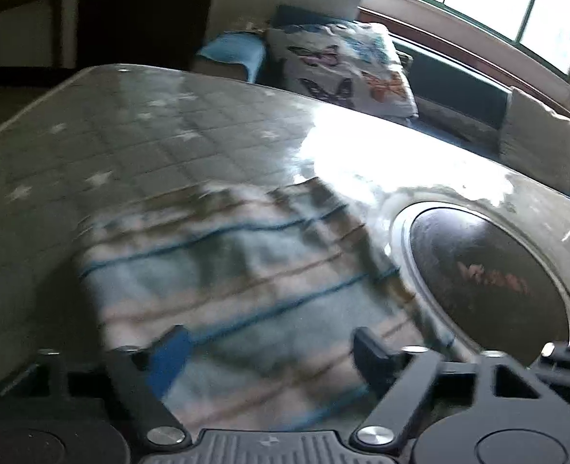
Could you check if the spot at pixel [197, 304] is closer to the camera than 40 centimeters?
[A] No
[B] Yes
[B] Yes
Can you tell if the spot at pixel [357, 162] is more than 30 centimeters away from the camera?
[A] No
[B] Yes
[B] Yes
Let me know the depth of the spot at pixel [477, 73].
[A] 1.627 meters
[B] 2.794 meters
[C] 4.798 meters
[A] 1.627 meters
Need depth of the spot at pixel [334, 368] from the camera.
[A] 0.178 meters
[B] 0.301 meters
[A] 0.178 meters
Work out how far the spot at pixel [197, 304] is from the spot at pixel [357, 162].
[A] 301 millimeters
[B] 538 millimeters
[A] 301 millimeters
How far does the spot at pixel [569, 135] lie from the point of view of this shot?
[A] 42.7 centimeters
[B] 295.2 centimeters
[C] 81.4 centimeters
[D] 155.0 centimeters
[D] 155.0 centimeters
